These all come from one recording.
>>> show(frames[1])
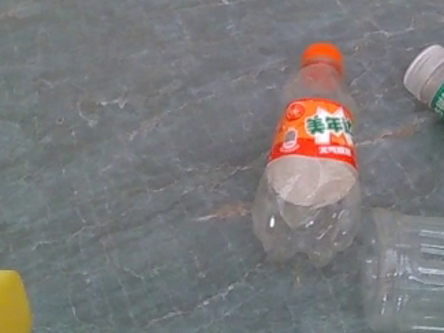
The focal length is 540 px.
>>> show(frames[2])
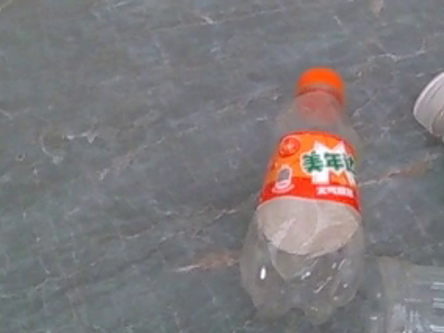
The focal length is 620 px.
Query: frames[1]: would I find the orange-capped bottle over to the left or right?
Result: right
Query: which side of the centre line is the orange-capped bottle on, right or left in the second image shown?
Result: right
